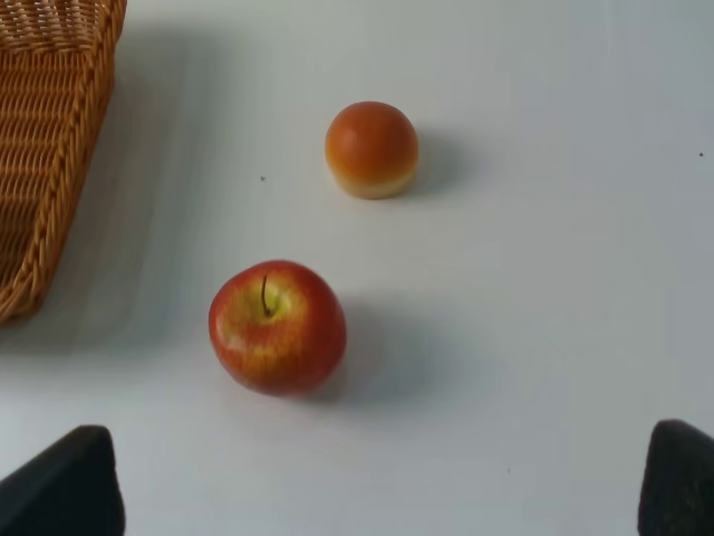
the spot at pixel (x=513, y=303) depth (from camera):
44.1 centimeters
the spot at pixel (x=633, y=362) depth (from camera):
41.8 centimeters
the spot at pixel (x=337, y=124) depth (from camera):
46.3 centimeters
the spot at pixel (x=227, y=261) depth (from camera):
47.0 centimeters
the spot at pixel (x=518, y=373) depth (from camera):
42.1 centimeters
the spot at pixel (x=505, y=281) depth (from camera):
44.8 centimeters
